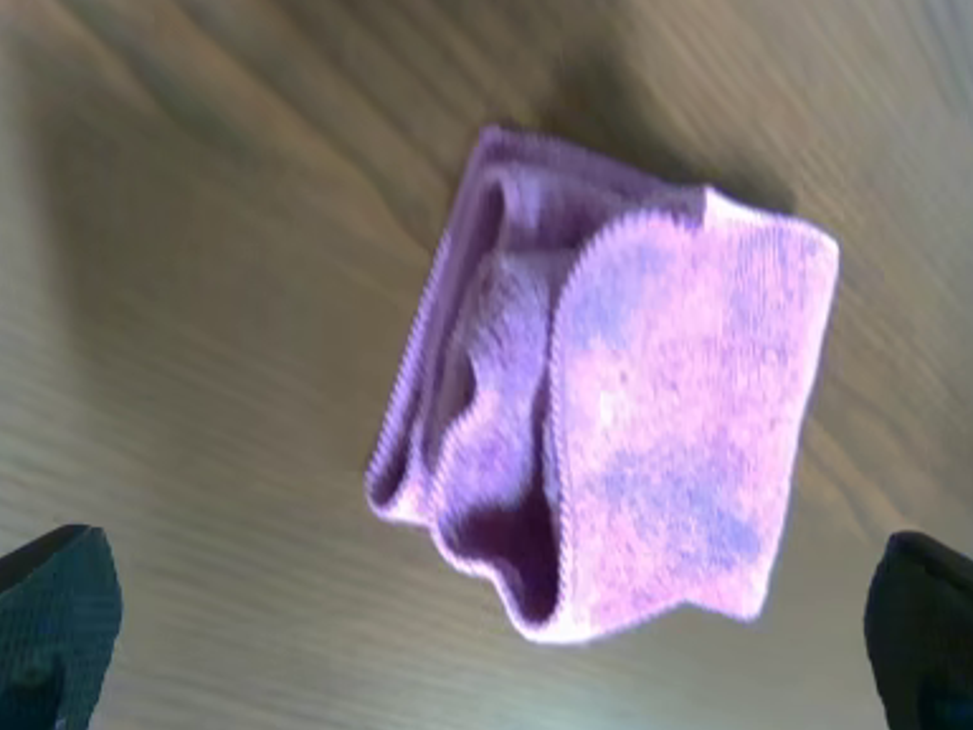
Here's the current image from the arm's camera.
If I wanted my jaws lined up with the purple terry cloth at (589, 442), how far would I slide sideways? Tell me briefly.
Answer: From here, 2.6 cm right.
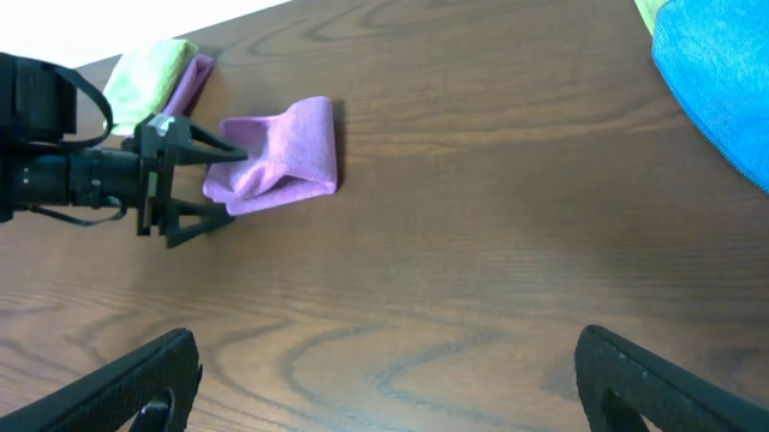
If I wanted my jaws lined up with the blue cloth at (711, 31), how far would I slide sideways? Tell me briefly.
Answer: From here, 28.2 cm right.
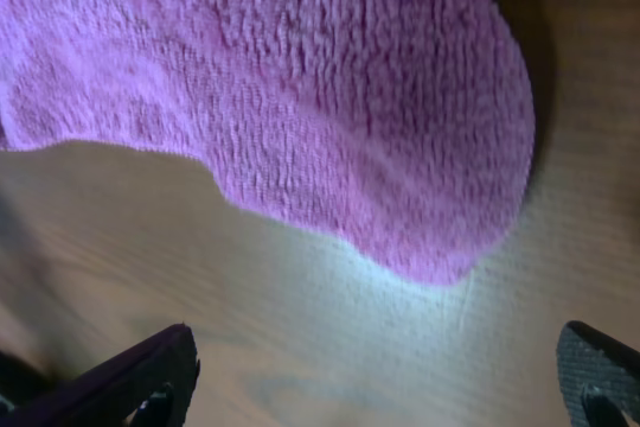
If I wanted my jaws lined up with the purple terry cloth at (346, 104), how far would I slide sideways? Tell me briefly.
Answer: From here, 0.7 cm left.
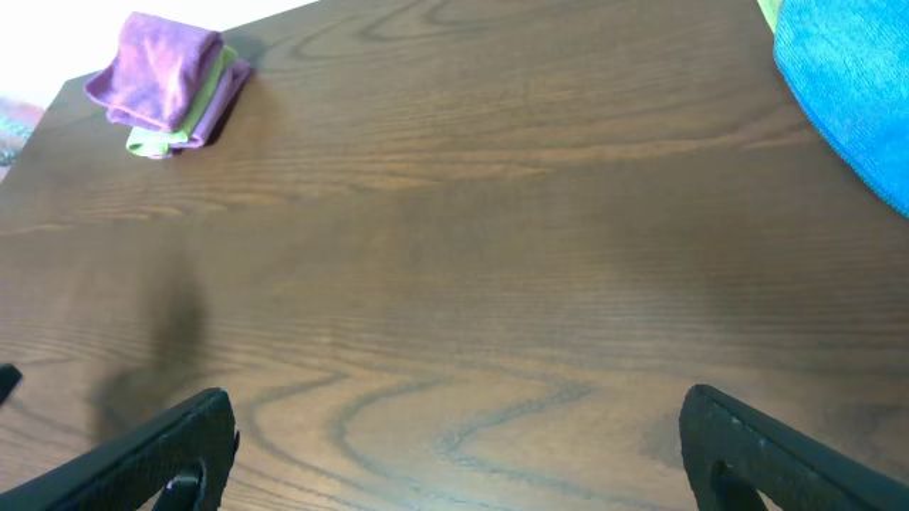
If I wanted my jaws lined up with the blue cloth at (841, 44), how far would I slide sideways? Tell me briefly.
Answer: From here, 28.0 cm right.
